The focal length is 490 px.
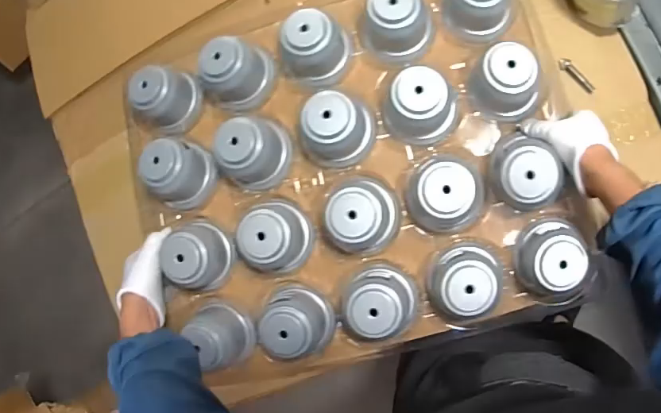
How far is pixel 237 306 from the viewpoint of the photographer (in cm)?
61.2

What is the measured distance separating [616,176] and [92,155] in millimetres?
668

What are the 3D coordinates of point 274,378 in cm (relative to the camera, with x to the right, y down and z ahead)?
(-7.2, 22.2, 60.3)

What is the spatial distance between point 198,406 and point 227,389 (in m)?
0.209

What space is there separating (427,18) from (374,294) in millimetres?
333

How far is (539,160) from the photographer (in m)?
0.478

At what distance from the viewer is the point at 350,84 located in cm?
59.0

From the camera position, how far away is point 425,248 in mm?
574

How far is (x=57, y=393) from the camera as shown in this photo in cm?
146.0

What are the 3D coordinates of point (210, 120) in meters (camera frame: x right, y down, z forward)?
(-0.161, -0.115, 0.637)

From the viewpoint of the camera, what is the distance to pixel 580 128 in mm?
464

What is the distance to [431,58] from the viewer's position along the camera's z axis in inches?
22.43

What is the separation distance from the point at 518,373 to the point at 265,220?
0.318 m

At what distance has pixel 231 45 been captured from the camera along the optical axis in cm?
54.3

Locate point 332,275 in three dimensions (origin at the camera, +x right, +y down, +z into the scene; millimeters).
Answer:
(3, 86, 602)

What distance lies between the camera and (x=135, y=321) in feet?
1.648
